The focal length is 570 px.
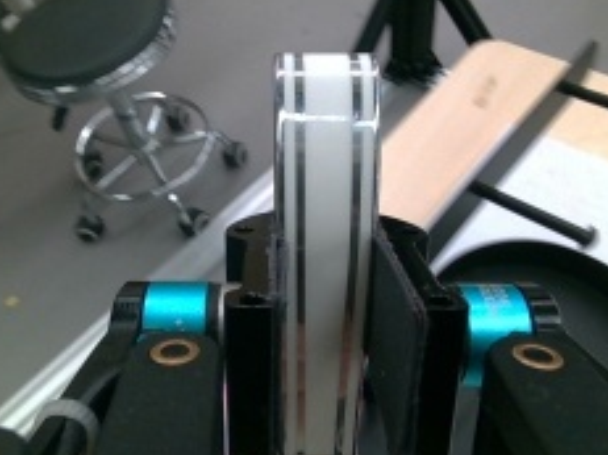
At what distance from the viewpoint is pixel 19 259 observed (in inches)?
49.86

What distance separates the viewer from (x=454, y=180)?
0.482 meters

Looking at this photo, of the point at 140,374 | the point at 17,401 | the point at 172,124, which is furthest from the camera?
the point at 172,124

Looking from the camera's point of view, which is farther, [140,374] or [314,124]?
[314,124]

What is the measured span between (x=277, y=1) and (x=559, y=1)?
796mm

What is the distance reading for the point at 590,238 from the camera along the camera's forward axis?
199mm

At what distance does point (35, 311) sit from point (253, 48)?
0.932 m

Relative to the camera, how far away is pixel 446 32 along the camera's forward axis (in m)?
1.613

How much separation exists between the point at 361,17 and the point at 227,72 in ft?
1.400

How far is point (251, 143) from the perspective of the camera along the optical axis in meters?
1.412

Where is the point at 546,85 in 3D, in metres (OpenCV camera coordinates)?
(0.221, -0.131, 0.542)

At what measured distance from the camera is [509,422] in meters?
0.067

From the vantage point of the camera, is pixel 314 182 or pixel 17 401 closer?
pixel 314 182

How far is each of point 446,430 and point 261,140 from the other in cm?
135.8

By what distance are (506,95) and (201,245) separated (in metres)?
0.824

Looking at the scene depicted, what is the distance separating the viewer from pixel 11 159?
146.9cm

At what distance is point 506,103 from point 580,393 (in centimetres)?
50.5

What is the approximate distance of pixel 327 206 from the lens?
90 mm

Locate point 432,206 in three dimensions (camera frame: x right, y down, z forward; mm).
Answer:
(102, -17, 467)

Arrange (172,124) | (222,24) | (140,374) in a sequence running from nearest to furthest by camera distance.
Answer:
(140,374), (172,124), (222,24)

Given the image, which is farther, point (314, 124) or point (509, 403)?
point (314, 124)

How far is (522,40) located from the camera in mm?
1534

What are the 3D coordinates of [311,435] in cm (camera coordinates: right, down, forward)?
(0.1, 3.6, 9.9)
